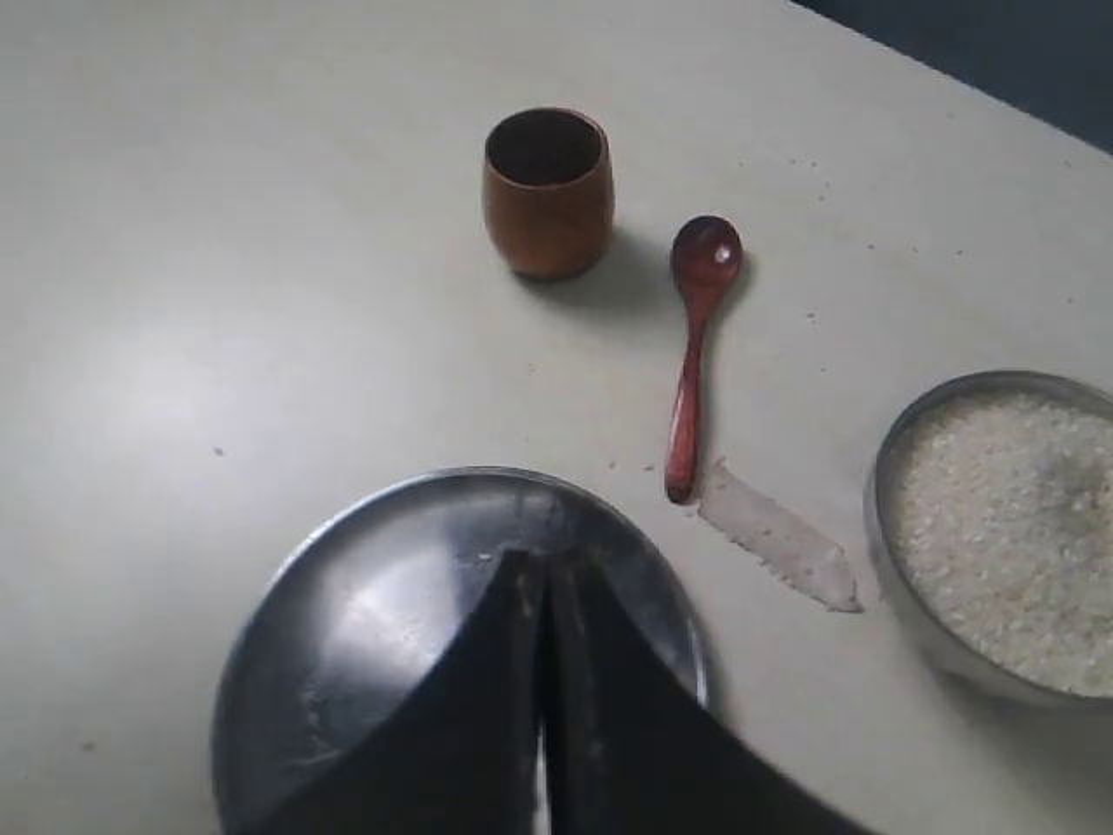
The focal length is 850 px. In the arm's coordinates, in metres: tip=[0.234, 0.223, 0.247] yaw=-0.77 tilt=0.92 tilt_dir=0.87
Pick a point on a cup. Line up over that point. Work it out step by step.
Cup: pixel (546, 166)
Going straight down, the gripper lands at: (599, 816)
Offset right in the image ≈ -0.021 m
Offset up in the image ≈ 0.333 m
Image right, in the arm's axes = (cos(yaw), sin(yaw)) = (cos(-0.77), sin(-0.77)) = (0.718, -0.696)
Image up, in the arm's axes = (-sin(yaw), cos(yaw)) = (0.696, 0.718)
Move = offset right × image right + offset up × image up = -0.021 × (0.718, -0.696) + 0.333 × (0.696, 0.718) = (0.217, 0.254) m
Target = tip + move = (0.234, 0.223) + (0.217, 0.254) = (0.451, 0.477) m
Length of the move = √(0.217² + 0.254²) = 0.334 m
Lined up before the move (within 0.02 m)? 0.334 ≥ 0.02, so no
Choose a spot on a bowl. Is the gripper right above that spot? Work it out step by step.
Bowl: pixel (945, 647)
Going straight down, the gripper lands at: (599, 816)
Offset right in the image ≈ 0.134 m
Offset up in the image ≈ 0.053 m
Image right, in the arm's axes = (cos(yaw), sin(yaw)) = (cos(-0.77), sin(-0.77)) = (0.718, -0.696)
Image up, in the arm's axes = (-sin(yaw), cos(yaw)) = (0.696, 0.718)
Move = offset right × image right + offset up × image up = 0.134 × (0.718, -0.696) + 0.053 × (0.696, 0.718) = (0.133, -0.055) m
Target = tip + move = (0.234, 0.223) + (0.133, -0.055) = (0.367, 0.168) m
Length of the move = √(0.133² + (-0.055)²) = 0.144 m
Lined up (within 0.02 m)? 0.144 ≥ 0.02, so no
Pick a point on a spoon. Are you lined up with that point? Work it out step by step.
Spoon: pixel (705, 247)
Going straight down, the gripper lands at: (599, 816)
Offset right in the image ≈ 0.070 m
Offset up in the image ≈ 0.297 m
Image right, in the arm's axes = (cos(yaw), sin(yaw)) = (cos(-0.77), sin(-0.77)) = (0.718, -0.696)
Image up, in the arm's axes = (-sin(yaw), cos(yaw)) = (0.696, 0.718)
Move = offset right × image right + offset up × image up = 0.070 × (0.718, -0.696) + 0.297 × (0.696, 0.718) = (0.257, 0.165) m
Target = tip + move = (0.234, 0.223) + (0.257, 0.165) = (0.491, 0.388) m
Length of the move = √(0.257² + 0.165²) = 0.305 m
Lined up (within 0.02 m)? 0.305 ≥ 0.02, so no
